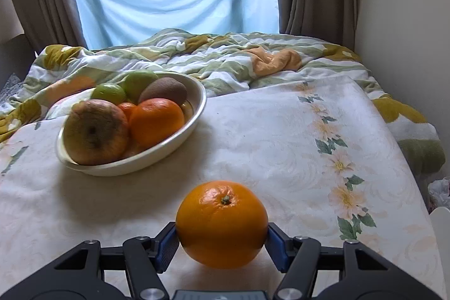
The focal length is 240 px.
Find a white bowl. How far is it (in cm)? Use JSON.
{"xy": [196, 95], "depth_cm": 26.3}
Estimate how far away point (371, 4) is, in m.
0.70
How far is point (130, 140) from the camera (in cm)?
21.9
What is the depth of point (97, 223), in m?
0.19
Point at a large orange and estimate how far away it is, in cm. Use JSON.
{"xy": [221, 224], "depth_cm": 11.2}
